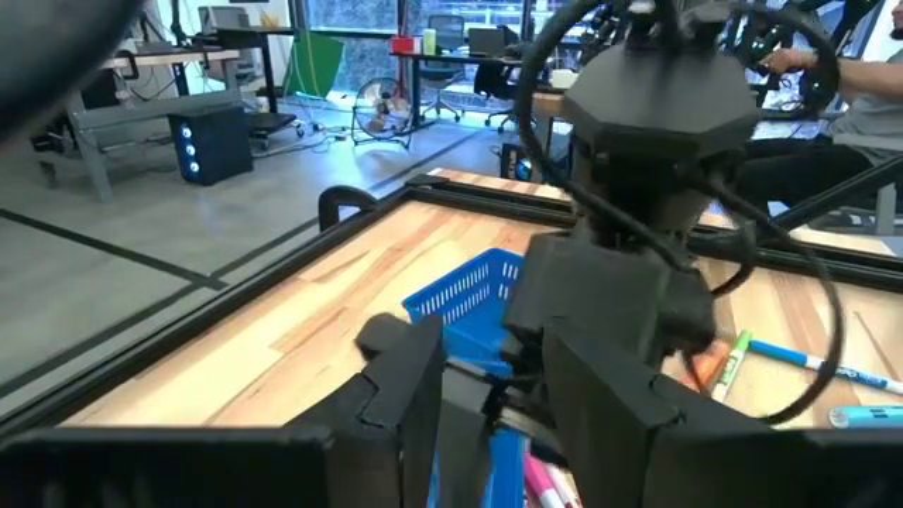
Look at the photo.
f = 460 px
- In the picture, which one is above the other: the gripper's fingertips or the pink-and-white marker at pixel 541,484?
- the gripper's fingertips
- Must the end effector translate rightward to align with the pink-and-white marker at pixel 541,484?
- yep
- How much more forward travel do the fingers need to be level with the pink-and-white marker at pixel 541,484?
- 13.7 cm
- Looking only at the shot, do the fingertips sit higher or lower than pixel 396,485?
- higher
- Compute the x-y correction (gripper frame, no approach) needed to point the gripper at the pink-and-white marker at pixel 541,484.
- right by 4.7 cm / down by 19.0 cm
